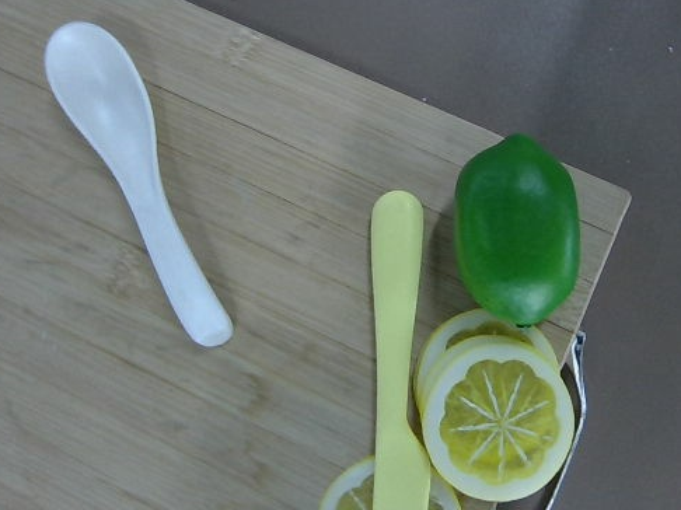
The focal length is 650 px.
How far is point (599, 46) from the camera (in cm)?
30.5
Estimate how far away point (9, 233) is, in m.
0.285
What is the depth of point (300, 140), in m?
0.286
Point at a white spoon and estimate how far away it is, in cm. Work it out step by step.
Location: (128, 189)
Edge pixels: (64, 26), (232, 328)
Size in the image = sqrt((232 - 64)**2 + (328 - 26)**2) = 346 px
Physical size ~ 14.7 cm
Depth = focal length * physical size / size in the image = 650 * 14.7 / 346 = 27.6 cm
